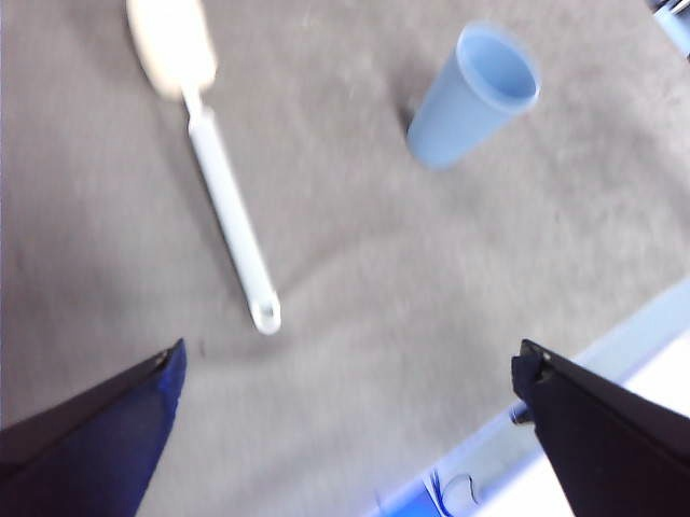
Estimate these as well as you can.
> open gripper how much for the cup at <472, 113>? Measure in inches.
~2.8 in
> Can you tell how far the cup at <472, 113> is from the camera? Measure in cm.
~40.7 cm
